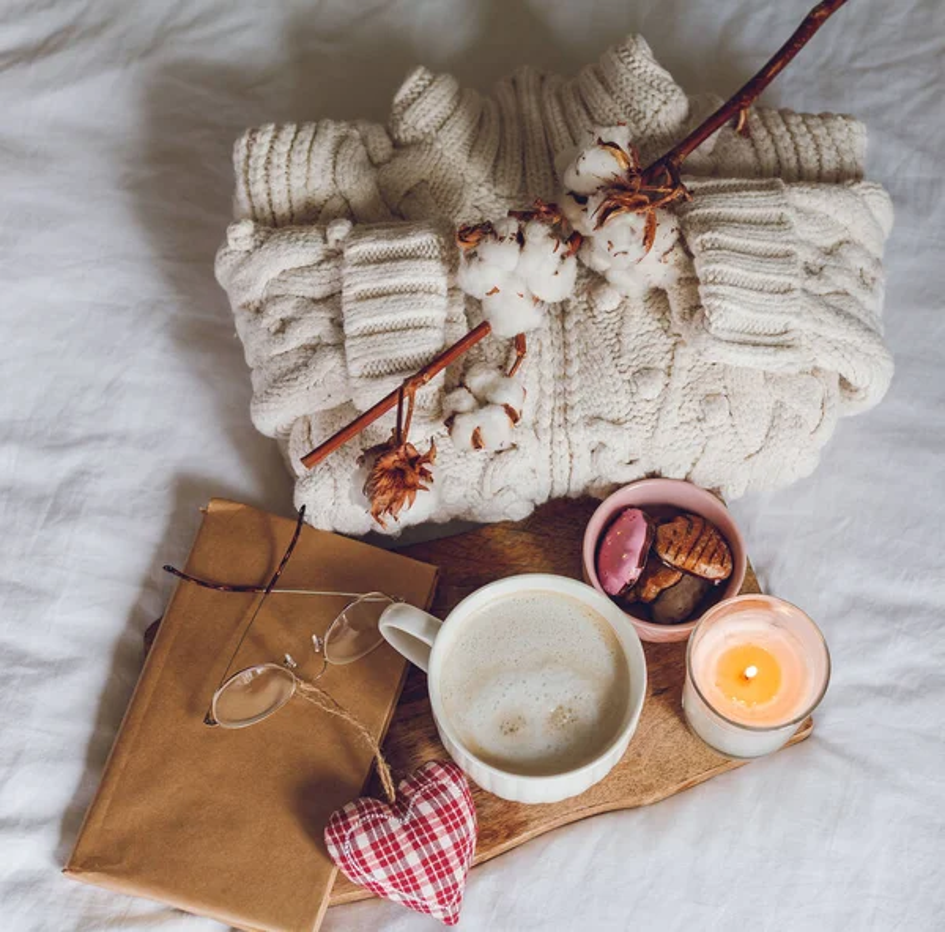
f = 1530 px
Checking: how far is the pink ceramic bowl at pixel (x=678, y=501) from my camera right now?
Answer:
Maybe 93.4cm.
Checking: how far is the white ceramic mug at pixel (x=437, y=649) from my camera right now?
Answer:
Maybe 86.1cm.
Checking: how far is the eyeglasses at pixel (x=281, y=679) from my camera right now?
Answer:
Maybe 91.1cm.
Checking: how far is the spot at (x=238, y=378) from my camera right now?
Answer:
Maybe 102.9cm.
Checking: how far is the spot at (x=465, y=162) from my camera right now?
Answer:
Maybe 93.9cm.
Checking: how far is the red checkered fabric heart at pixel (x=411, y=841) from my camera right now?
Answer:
Maybe 86.5cm.
